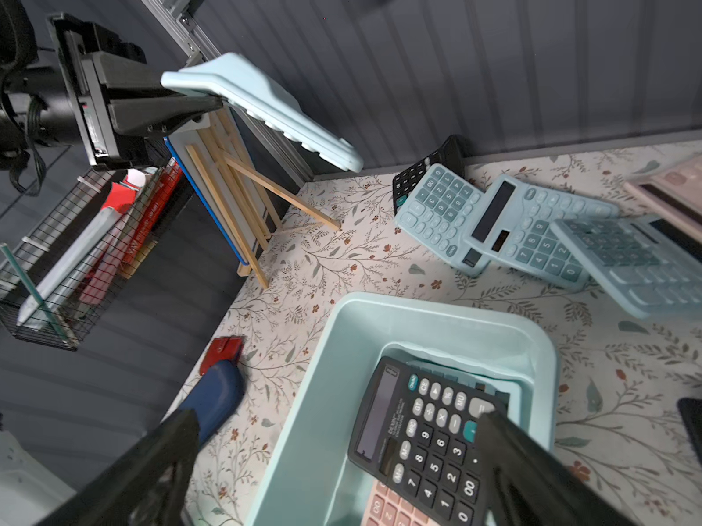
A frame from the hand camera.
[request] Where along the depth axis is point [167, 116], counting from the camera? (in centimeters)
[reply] 22.0 cm
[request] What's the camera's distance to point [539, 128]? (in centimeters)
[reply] 47.5 cm
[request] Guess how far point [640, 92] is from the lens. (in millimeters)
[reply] 375 mm
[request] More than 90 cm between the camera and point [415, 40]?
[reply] nope
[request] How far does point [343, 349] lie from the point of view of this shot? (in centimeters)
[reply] 34.5 cm
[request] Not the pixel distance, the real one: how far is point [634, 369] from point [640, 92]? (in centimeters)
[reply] 31.3 cm
